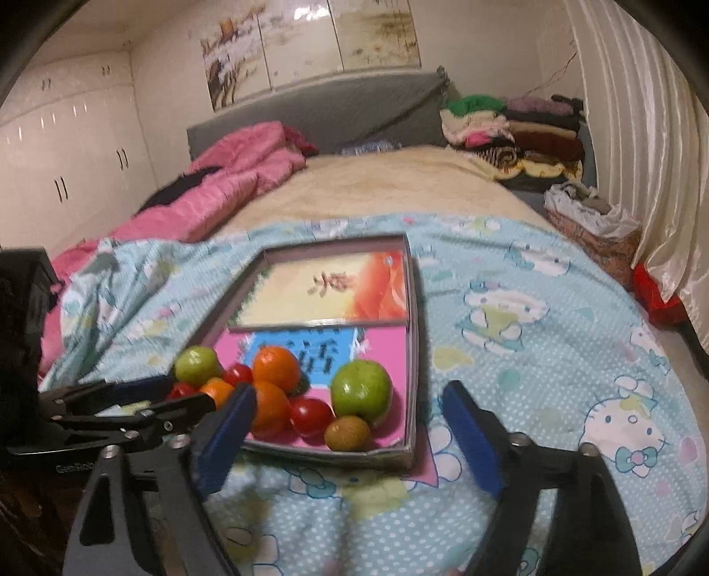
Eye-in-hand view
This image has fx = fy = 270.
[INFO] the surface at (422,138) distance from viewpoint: 160.0 centimetres
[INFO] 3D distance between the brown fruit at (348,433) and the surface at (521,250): 34.0 centimetres
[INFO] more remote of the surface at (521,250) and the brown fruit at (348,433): the surface at (521,250)
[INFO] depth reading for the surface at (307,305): 29.5 centimetres
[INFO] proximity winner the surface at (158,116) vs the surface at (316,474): the surface at (316,474)
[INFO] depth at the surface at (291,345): 26.1 centimetres
